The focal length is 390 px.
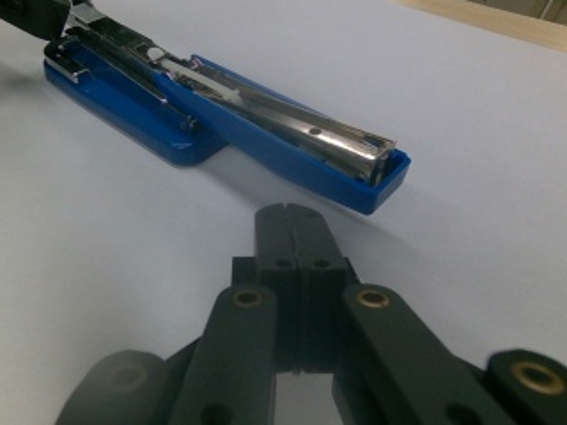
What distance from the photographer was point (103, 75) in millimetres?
197

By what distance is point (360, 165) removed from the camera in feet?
0.410

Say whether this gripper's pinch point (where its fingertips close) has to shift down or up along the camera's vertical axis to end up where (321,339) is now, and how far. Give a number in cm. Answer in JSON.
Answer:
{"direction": "down", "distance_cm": 1.8}

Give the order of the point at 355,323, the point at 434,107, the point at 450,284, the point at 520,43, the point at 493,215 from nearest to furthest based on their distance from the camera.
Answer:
the point at 355,323
the point at 450,284
the point at 493,215
the point at 434,107
the point at 520,43

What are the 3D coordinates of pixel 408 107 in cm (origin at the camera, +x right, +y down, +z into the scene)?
(6.7, -5.7, 21.3)

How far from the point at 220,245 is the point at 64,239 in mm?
62

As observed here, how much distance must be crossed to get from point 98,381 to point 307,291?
40mm

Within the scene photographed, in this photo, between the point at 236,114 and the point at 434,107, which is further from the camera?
the point at 434,107

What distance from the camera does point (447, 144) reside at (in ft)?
0.638

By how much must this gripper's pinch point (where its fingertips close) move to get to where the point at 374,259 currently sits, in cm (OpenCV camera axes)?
(3.5, 1.1, 3.5)

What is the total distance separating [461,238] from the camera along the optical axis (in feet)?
0.515

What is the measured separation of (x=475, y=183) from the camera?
0.582 ft

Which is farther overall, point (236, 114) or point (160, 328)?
point (236, 114)

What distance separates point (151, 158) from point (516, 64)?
226mm

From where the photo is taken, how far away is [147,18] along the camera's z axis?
0.277 metres

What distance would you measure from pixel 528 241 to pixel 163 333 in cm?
14.1

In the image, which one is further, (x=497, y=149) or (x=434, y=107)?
(x=434, y=107)

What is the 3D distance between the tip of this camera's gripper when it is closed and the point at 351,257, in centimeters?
4.5

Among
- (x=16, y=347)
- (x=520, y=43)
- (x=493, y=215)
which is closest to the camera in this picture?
(x=16, y=347)

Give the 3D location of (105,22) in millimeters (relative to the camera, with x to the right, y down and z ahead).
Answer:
(-96, -103, 198)

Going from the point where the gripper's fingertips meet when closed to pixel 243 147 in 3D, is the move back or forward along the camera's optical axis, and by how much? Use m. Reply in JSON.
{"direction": "forward", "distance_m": 0.041}

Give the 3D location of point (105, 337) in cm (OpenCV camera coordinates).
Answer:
(-5.9, 4.1, 12.2)

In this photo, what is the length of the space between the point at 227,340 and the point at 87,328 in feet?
0.293

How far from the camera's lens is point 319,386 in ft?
0.383

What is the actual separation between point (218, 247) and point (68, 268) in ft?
0.187

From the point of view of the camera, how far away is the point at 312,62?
9.47 inches

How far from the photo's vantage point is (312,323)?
0.248 ft
